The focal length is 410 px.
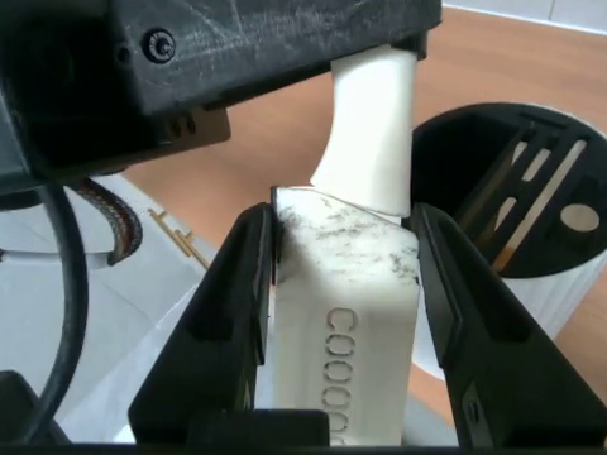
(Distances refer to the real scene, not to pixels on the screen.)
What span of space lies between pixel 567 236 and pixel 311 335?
0.614 feet

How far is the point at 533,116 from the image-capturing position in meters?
0.279

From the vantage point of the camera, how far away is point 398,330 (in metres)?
0.127

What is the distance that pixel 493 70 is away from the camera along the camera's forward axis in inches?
25.25

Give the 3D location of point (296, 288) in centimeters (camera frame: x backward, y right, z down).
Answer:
(-12.8, -0.2, 1.9)

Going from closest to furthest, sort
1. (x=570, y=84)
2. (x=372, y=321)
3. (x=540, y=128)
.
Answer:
(x=372, y=321), (x=540, y=128), (x=570, y=84)

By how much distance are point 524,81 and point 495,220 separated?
465 millimetres

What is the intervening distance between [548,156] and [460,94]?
399 millimetres

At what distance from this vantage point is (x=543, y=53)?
2.082 ft

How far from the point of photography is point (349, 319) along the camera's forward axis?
12.8cm

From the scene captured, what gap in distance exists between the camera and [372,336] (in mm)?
129

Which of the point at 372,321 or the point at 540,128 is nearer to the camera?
the point at 372,321

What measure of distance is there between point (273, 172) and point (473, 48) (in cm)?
40.7

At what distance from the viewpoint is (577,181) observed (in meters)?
0.253

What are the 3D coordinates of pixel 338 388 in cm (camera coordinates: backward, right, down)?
(-13.3, 1.1, 5.2)

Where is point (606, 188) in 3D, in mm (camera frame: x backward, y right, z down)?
(-244, 185, -24)

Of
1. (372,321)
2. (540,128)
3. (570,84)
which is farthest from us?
(570,84)

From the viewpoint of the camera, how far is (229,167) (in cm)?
66.0

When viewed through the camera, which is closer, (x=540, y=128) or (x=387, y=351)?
(x=387, y=351)

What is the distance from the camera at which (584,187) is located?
250mm

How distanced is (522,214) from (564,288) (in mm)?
54

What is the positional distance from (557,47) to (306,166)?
0.442 m
